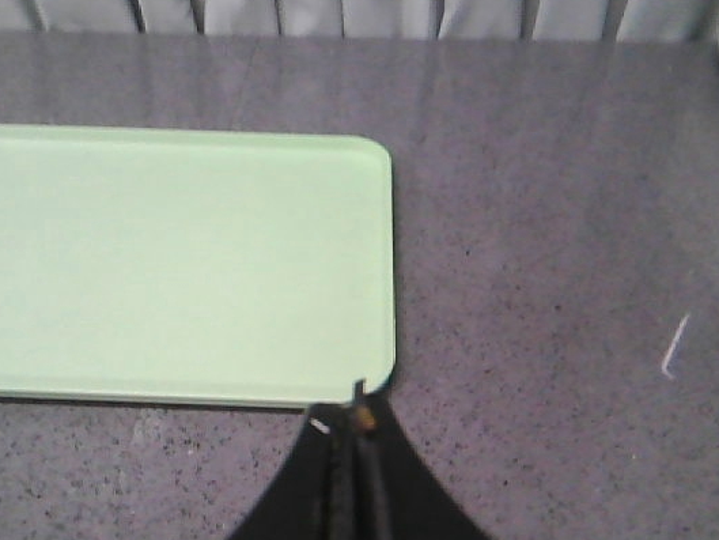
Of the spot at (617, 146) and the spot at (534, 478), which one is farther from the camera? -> the spot at (617, 146)
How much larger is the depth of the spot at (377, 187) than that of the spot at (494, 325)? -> about 0.098 meters
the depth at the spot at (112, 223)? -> about 0.454 meters
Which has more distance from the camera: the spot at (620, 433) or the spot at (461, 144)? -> the spot at (461, 144)
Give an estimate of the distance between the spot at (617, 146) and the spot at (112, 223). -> about 0.398 meters
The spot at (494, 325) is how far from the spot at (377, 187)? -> about 0.152 meters
